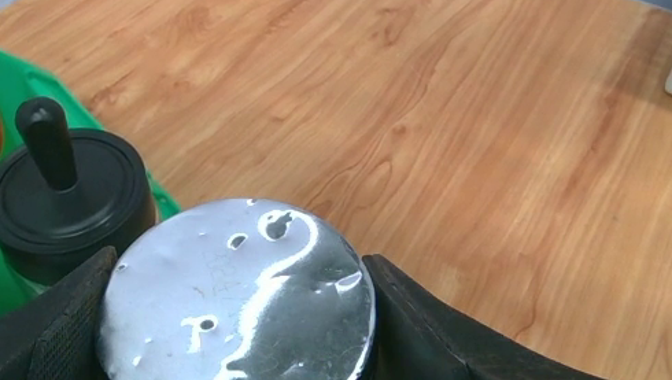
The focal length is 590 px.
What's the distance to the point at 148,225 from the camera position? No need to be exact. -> Approx. 226 mm.
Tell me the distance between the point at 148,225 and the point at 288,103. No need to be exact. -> Approx. 209 mm.
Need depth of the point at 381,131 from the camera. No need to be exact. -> Approx. 409 mm.
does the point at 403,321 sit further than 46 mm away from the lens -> Yes.
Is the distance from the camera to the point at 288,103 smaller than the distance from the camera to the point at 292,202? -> No.
